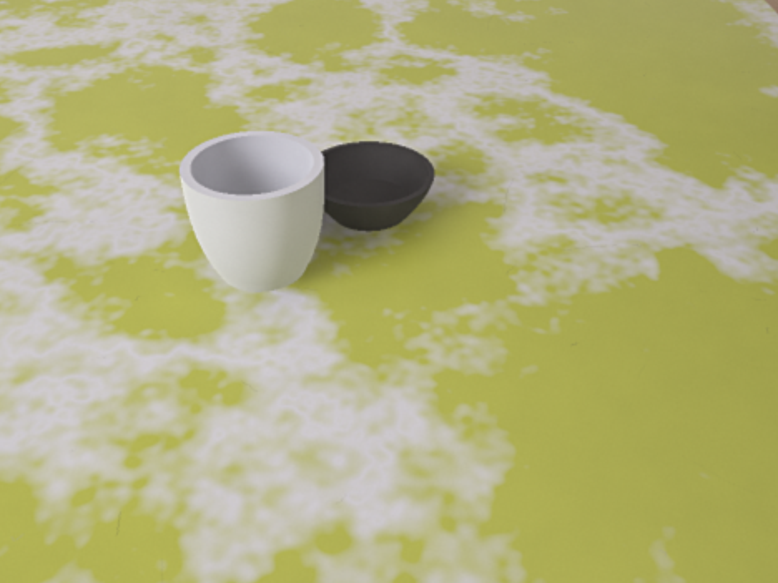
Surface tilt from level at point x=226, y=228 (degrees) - 87 deg
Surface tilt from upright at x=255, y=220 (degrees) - 2 deg
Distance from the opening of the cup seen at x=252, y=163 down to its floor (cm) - 4.7 cm
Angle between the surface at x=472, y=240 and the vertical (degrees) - 90 deg
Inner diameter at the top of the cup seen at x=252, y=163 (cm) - 4.9 cm
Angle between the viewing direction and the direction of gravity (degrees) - 52 deg
